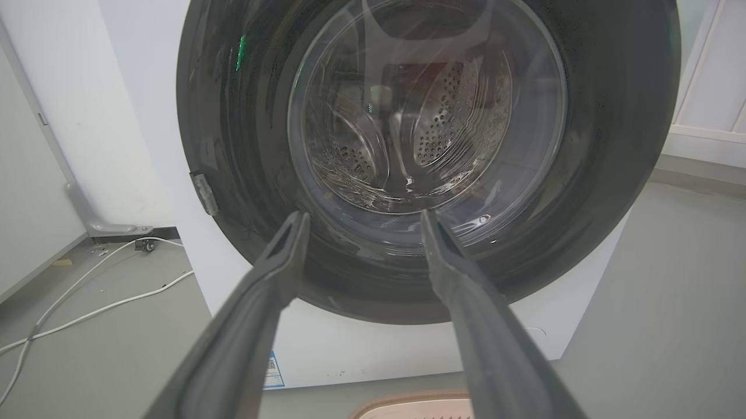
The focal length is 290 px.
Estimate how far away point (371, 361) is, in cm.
49.6
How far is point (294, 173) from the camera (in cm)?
33.1
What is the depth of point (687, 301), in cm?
67.4
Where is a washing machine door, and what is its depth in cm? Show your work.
Position in the image: (244, 145)
Opposite edges: (187, 162), (655, 162)
Apparent span = 655 − 187 = 468 px
Physical span ≈ 48.9 cm
Distance from the camera = focal length × physical span / apparent span = 290 × 48.9 / 468 = 30.3 cm
